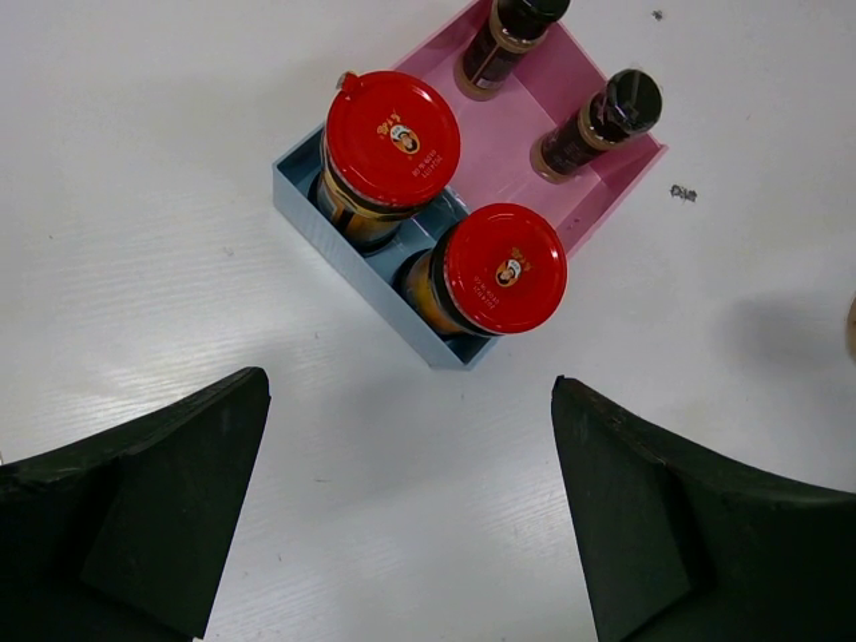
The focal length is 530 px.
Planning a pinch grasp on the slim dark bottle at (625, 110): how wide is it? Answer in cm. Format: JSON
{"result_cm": 3.5}

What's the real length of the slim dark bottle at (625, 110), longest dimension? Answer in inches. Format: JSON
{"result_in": 4.2}

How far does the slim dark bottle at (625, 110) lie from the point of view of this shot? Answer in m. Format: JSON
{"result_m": 0.325}

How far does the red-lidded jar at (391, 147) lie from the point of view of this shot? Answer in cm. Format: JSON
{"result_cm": 24.5}

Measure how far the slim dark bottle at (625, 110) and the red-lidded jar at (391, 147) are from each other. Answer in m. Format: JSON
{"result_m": 0.169}

